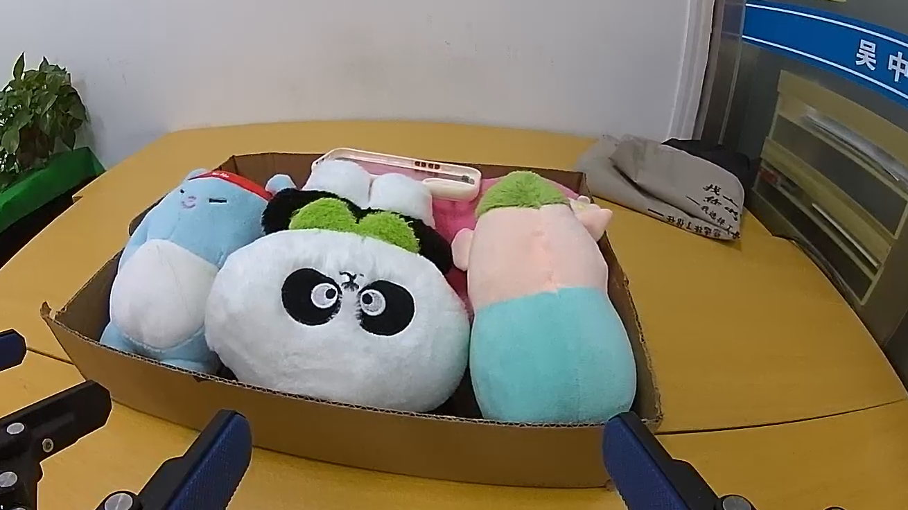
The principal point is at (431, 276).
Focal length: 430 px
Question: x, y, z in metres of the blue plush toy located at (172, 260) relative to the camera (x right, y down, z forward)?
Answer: (-0.188, -0.022, 0.277)

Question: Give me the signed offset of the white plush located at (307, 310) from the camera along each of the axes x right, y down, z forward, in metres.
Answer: (-0.065, 0.011, 0.228)

